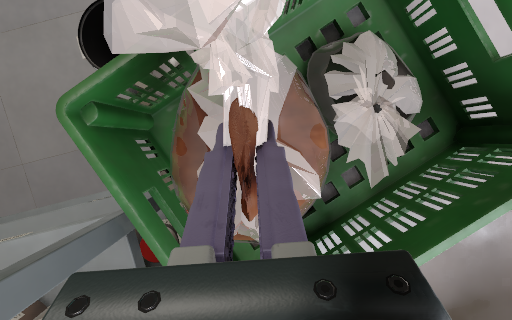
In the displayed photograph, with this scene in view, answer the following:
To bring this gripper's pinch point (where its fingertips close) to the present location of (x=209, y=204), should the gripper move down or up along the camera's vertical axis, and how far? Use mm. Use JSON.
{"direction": "down", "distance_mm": 34}

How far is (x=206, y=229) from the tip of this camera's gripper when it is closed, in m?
0.09

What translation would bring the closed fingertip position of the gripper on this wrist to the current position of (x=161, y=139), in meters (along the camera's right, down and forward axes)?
(-0.132, -0.012, 0.219)

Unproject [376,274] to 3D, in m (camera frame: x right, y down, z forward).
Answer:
(0.026, 0.025, 0.057)

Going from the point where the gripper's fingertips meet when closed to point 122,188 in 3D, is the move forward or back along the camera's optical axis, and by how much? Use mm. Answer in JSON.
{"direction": "forward", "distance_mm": 68}

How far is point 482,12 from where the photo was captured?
0.38 meters

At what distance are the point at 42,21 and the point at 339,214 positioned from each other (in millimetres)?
1542

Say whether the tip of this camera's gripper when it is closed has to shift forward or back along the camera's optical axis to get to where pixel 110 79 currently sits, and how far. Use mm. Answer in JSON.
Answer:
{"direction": "forward", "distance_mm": 63}

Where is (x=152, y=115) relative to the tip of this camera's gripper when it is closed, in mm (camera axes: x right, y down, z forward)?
(-144, -47, 215)

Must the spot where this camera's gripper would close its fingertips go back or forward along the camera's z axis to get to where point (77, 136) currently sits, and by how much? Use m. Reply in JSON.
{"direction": "forward", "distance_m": 0.061}

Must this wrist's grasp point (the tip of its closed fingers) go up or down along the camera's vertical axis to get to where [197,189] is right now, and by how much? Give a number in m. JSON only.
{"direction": "down", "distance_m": 0.029}

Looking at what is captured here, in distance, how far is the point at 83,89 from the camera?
0.23m

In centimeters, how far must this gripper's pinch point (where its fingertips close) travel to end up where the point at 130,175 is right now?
15.4

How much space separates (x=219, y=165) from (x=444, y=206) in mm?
268

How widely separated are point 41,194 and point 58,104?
1370 millimetres

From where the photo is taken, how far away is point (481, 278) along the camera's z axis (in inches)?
16.27

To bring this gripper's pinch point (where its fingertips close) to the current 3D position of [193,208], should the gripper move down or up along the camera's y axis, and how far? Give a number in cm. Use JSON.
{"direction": "down", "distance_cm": 3.5}

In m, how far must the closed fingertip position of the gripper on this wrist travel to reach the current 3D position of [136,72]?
0.15

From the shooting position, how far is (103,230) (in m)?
0.31

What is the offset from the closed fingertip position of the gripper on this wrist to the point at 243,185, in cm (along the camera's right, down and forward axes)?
(0.0, 2.9, -4.7)
